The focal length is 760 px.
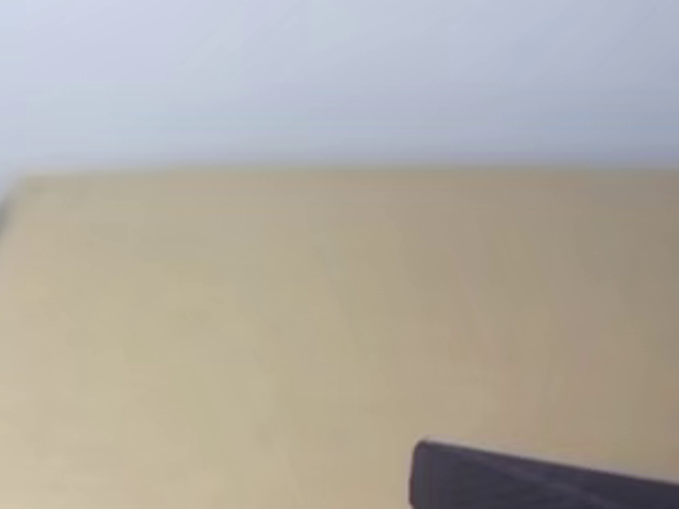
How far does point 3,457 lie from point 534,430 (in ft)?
0.859

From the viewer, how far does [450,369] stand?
0.401 m

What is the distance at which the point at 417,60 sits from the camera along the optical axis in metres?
0.670

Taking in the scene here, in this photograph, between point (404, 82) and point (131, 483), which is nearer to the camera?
point (131, 483)

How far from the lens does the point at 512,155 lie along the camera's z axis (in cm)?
71.8

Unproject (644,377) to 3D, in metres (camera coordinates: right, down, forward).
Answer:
(0.171, 0.066, 0.394)

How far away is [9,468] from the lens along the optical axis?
1.083ft

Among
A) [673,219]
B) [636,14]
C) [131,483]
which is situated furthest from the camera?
[636,14]

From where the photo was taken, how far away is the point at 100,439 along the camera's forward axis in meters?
0.350

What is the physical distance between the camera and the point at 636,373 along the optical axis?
39.7cm

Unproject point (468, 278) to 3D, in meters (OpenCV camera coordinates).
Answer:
(0.081, 0.015, 0.473)

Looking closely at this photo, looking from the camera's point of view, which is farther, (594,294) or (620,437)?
(594,294)

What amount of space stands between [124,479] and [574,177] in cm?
42.7

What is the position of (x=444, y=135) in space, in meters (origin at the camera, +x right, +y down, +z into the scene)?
(0.100, -0.111, 0.708)

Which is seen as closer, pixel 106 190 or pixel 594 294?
pixel 594 294

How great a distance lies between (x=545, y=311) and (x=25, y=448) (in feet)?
0.989

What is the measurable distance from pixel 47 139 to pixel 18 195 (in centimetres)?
15.7

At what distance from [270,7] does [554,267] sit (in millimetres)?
340

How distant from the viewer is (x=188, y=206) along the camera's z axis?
0.550 m

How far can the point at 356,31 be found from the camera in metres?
0.658

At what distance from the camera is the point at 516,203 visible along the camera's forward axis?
0.556m

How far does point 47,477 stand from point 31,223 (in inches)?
10.04

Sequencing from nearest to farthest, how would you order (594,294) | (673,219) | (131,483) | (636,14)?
(131,483)
(594,294)
(673,219)
(636,14)
